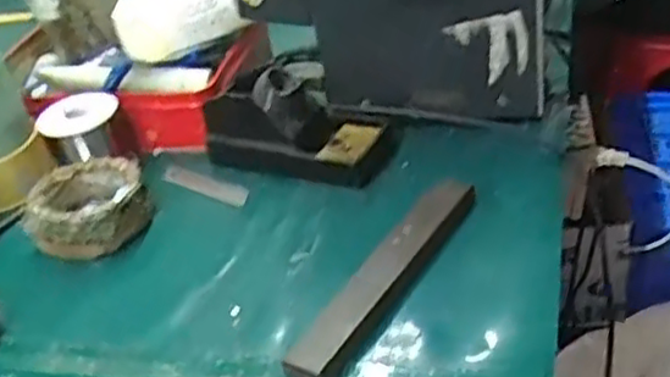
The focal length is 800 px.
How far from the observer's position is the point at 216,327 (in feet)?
1.749

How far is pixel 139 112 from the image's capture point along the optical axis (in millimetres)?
725

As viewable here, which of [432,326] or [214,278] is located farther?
[214,278]

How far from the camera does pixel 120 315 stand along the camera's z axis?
56.1 cm

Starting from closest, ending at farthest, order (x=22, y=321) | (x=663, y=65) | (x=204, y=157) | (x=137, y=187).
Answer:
(x=22, y=321), (x=137, y=187), (x=204, y=157), (x=663, y=65)

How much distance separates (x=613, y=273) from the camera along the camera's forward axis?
1.057 meters

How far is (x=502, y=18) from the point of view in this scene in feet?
2.066

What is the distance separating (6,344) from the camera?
0.552 meters

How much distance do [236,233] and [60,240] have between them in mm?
129

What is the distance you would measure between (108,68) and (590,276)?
68.2cm

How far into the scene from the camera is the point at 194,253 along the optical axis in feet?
1.987

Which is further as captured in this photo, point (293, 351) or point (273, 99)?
point (273, 99)

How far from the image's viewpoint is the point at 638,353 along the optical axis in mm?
891

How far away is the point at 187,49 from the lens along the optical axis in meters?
0.753

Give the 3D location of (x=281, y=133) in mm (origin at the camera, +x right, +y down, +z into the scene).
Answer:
(-43, -44, 651)

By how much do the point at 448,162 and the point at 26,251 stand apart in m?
0.336

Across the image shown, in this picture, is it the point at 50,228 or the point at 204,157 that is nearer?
the point at 50,228

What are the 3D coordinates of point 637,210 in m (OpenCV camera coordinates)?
(0.403, 0.029, 1.039)

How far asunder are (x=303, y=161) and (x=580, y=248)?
533 mm

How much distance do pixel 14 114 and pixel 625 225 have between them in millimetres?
740

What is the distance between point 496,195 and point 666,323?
41.7cm

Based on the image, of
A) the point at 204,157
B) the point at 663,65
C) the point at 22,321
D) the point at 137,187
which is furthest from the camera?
the point at 663,65

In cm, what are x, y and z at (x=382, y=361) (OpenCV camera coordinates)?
(2.9, 10.6, 48.5)
